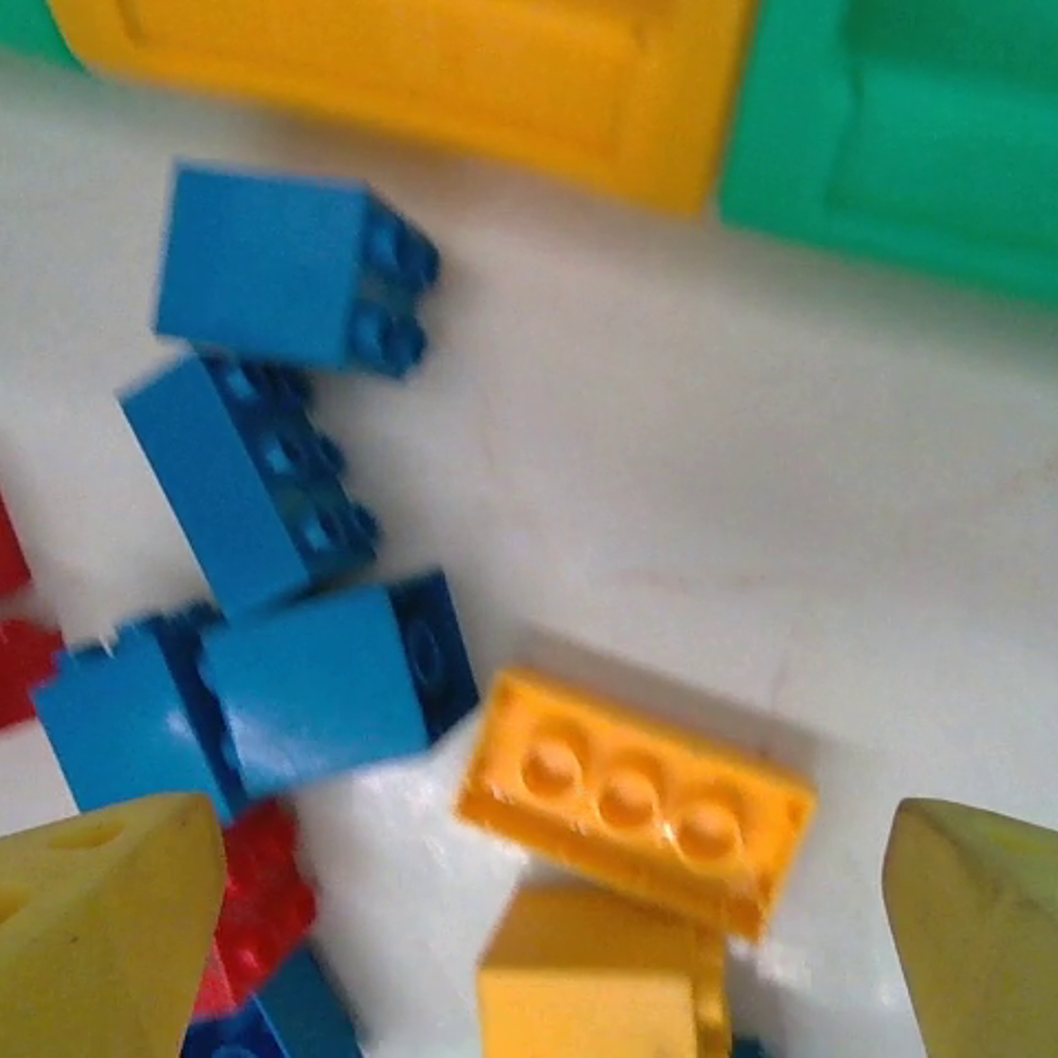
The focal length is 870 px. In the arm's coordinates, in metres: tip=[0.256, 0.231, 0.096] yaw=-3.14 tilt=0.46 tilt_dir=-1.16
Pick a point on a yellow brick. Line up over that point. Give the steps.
Yellow brick: at (587, 975)
Spot straight below the gripper: (632, 679)
Offset right in the image ≈ -0.004 m
Offset up in the image ≈ -0.046 m
Image right, in the arm's axes = (cos(yaw), sin(yaw)) = (cos(-3.14), sin(-3.14)) = (-1.000, -0.002)
Image up, in the arm's axes = (-sin(yaw), cos(yaw)) = (0.002, -1.000)
Move = offset right * image right + offset up * image up = -0.004 * (-1.000, -0.002) + (-0.046) * (0.002, -1.000) = (0.004, 0.046) m
Target = tip + move = (0.256, 0.231) + (0.004, 0.046) = (0.260, 0.277) m
Distance to move = sqrt(0.004^2 + 0.046^2) = 0.046 m
Lined up to begin with (within 0.02 m)? 0.046 >= 0.02, so no
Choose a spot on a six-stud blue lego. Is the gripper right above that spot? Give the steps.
Six-stud blue lego: at (289, 270)
Spot straight below the gripper: (632, 679)
Offset right in the image ≈ -0.058 m
Offset up in the image ≈ 0.076 m
Image right, in the arm's axes = (cos(yaw), sin(yaw)) = (cos(-3.14), sin(-3.14)) = (-1.000, -0.002)
Image up, in the arm's axes = (-sin(yaw), cos(yaw)) = (0.002, -1.000)
Move = offset right * image right + offset up * image up = -0.058 * (-1.000, -0.002) + 0.076 * (0.002, -1.000) = (0.058, -0.076) m
Target = tip + move = (0.256, 0.231) + (0.058, -0.076) = (0.314, 0.155) m
Distance to move = sqrt(0.058^2 + (-0.076)^2) = 0.096 m
Lined up (within 0.02 m)? 0.096 >= 0.02, so no
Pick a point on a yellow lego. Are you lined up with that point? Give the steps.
Yellow lego: at (686, 825)
Spot straight below the gripper: (632, 679)
Offset right in the image ≈ 0.011 m
Offset up in the image ≈ -0.025 m
Image right, in the arm's axes = (cos(yaw), sin(yaw)) = (cos(-3.14), sin(-3.14)) = (-1.000, -0.002)
Image up, in the arm's axes = (-sin(yaw), cos(yaw)) = (0.002, -1.000)
Move = offset right * image right + offset up * image up = 0.011 * (-1.000, -0.002) + (-0.025) * (0.002, -1.000) = (-0.011, 0.025) m
Target = tip + move = (0.256, 0.231) + (-0.011, 0.025) = (0.245, 0.256) m
Distance to move = sqrt((-0.011)^2 + 0.025^2) = 0.027 m
Lined up (within 0.02 m)? 0.027 >= 0.02, so no
